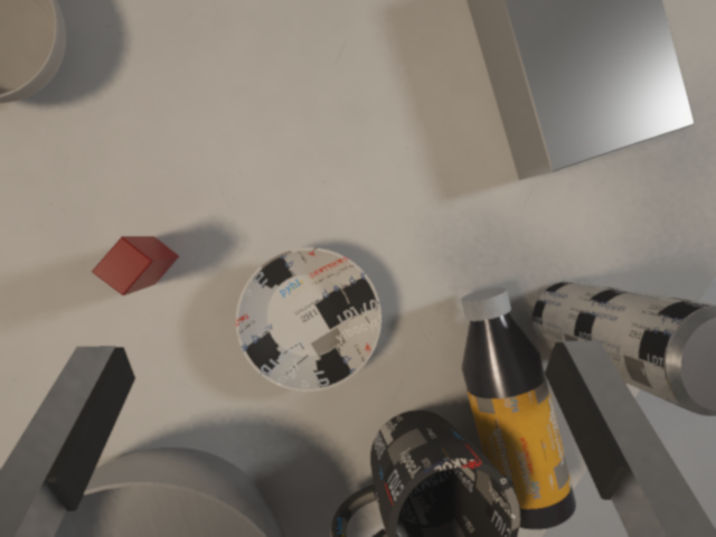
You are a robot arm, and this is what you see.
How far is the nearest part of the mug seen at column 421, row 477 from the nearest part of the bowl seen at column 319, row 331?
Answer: 48 millimetres
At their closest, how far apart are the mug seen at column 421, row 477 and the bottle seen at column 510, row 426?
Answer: 7 millimetres
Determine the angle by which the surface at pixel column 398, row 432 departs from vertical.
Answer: 4 degrees
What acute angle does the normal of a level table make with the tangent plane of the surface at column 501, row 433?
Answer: 47 degrees
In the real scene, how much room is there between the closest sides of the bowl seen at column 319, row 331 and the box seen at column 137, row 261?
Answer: 47 millimetres
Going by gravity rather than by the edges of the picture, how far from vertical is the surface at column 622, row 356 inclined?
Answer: 0 degrees
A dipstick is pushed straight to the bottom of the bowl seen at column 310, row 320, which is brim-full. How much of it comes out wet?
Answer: 19 millimetres
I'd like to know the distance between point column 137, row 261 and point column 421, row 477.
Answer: 189 millimetres
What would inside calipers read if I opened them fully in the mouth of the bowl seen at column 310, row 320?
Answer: 88 millimetres
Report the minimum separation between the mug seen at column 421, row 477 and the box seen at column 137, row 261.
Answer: 178 millimetres
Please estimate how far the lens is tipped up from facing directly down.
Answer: 9 degrees
